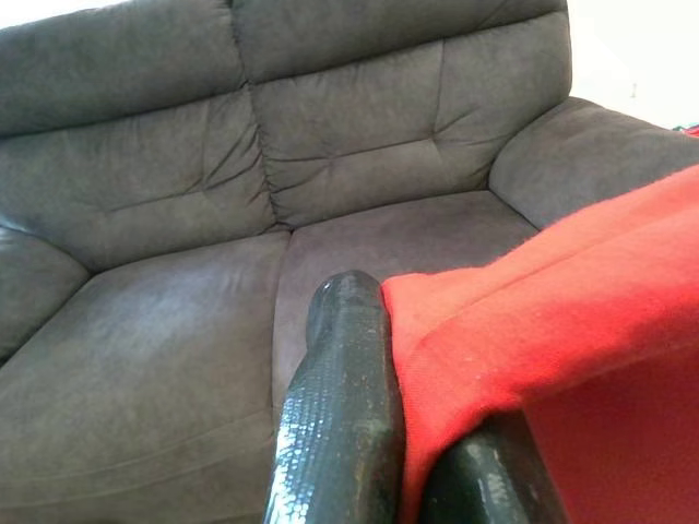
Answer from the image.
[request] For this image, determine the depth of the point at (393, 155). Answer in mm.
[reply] 935 millimetres or so.
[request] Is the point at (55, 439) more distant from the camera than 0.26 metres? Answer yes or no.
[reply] yes
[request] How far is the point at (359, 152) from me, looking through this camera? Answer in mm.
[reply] Somewhere near 941 millimetres.
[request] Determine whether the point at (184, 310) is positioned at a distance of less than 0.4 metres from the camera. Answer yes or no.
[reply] no
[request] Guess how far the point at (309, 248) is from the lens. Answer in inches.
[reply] The point at (309, 248) sits about 33.8 inches away.
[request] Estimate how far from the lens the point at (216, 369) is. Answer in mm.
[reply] Close to 623 millimetres.
